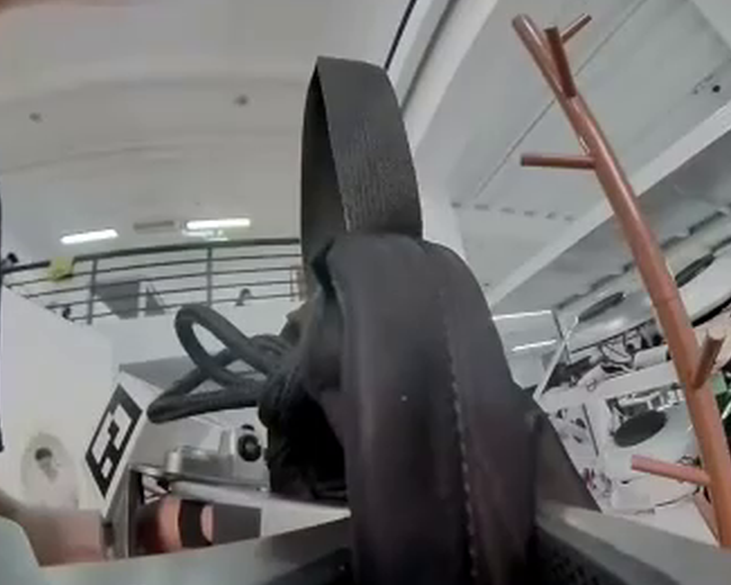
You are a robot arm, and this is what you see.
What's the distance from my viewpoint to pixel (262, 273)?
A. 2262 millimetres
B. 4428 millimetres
B

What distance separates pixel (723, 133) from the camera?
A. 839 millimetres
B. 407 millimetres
B

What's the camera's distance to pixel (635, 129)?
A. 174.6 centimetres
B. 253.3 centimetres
A

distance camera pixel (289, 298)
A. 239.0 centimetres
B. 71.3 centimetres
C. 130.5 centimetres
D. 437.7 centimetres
D

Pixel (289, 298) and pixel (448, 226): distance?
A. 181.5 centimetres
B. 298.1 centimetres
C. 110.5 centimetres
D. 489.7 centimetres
B

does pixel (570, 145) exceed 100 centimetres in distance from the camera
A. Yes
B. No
A

